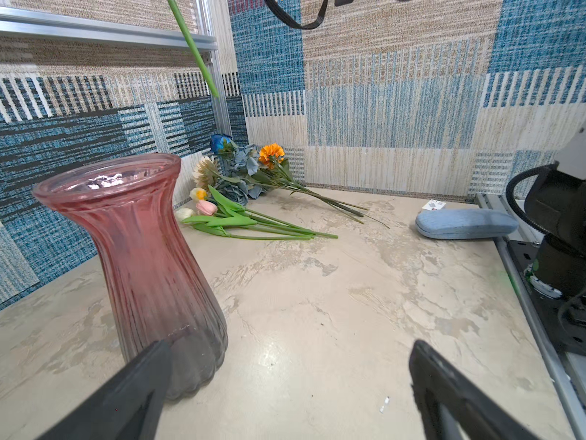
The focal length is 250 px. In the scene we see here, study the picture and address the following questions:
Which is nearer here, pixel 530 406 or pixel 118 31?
pixel 530 406

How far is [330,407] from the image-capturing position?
24.1 cm

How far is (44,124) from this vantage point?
0.433 m

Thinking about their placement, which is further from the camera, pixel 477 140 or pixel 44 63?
pixel 477 140

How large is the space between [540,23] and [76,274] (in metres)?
0.939

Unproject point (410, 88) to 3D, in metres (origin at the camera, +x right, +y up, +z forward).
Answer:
(0.269, 0.282, 0.561)

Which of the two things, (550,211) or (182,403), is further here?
(550,211)

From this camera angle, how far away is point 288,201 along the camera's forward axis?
64.6 centimetres

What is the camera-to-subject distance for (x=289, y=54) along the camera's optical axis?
2.099 ft

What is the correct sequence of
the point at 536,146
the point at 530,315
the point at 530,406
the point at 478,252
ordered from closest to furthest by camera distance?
1. the point at 530,406
2. the point at 530,315
3. the point at 478,252
4. the point at 536,146

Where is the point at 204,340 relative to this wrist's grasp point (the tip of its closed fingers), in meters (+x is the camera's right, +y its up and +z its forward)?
(-0.086, -0.064, 0.152)

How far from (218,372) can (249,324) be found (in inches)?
2.55

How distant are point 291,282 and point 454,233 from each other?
302mm

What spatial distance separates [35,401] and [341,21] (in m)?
0.781

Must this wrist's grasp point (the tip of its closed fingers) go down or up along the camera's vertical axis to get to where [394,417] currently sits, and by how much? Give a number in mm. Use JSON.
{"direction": "down", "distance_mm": 119}

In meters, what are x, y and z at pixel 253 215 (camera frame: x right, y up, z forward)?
(-0.096, 0.011, 0.596)

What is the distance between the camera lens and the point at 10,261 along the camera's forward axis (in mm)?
418

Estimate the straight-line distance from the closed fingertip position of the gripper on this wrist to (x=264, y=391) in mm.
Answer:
201

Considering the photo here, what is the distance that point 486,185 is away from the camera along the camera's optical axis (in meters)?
0.586

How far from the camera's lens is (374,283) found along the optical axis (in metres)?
0.375

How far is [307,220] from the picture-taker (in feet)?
1.817

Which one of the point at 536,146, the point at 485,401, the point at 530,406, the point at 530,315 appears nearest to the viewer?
the point at 485,401

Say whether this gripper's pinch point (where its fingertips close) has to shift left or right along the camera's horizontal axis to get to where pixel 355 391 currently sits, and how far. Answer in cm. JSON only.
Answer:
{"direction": "right", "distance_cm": 6.5}

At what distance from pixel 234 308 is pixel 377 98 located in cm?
54.8

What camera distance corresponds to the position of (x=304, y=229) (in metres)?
0.515

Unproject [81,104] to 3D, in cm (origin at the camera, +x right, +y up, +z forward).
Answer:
(-42.4, 21.6, 47.6)

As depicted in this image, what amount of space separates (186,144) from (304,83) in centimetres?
37.4
